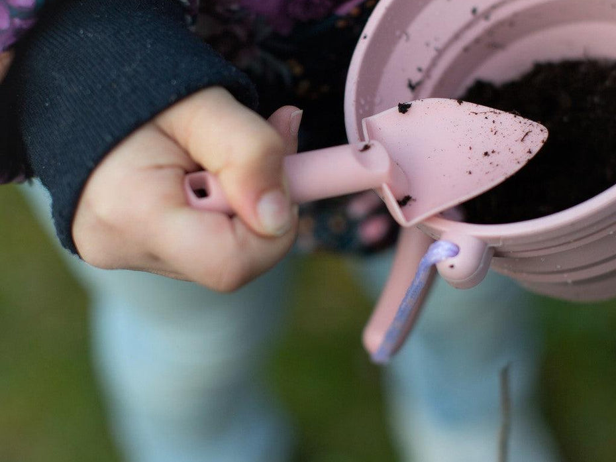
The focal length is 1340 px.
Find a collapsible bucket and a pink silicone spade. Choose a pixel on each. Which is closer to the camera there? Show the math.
Collapsible bucket: pixel (560, 18), depth ~ 49.4 cm
Pink silicone spade: pixel (407, 159), depth ~ 42.0 cm
Compare the depths: 42.0 < 49.4
Closer to the camera: pink silicone spade
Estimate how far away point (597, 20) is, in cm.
49.1
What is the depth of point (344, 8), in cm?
50.3
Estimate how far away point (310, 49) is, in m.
0.510
